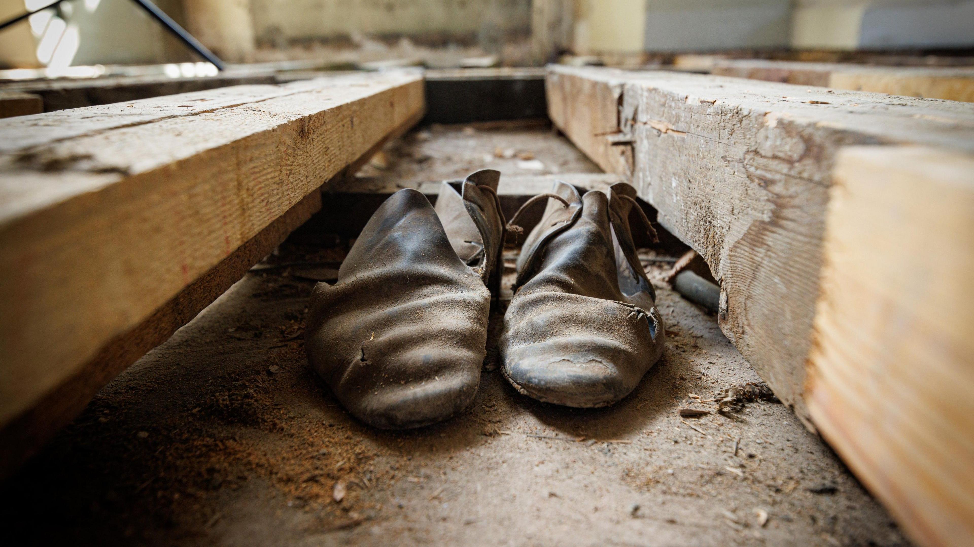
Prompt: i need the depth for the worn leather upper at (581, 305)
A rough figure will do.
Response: about 0.42m

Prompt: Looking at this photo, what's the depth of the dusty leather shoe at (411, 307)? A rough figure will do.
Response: about 0.40m

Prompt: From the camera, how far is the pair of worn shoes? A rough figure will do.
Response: about 0.41m

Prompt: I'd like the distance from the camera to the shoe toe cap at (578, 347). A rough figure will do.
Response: about 0.39m

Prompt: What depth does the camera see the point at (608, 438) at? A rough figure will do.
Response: about 0.36m

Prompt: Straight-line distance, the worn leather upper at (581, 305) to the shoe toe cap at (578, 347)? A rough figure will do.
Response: about 0.04m

